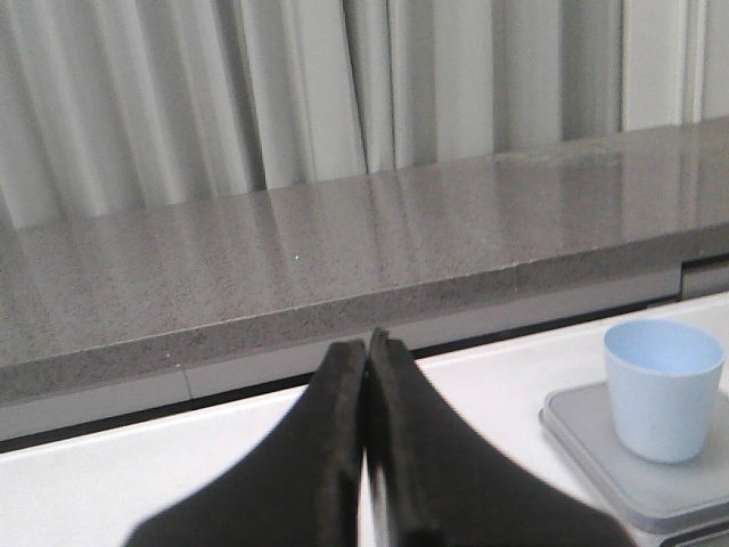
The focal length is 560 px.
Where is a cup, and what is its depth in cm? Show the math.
Pixel: (664, 364)
Opposite edges: (664, 319), (664, 462)
Span in pixels = 462 − 319 = 143 px
Physical span ≈ 9.9 cm
Depth = focal length × physical span ÷ span in pixels = 560 × 9.9 ÷ 143 = 38.8 cm
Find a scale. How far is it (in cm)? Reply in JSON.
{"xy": [677, 501], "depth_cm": 36.9}
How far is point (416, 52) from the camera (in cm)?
114.3
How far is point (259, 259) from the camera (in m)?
0.74
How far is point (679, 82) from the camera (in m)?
1.25
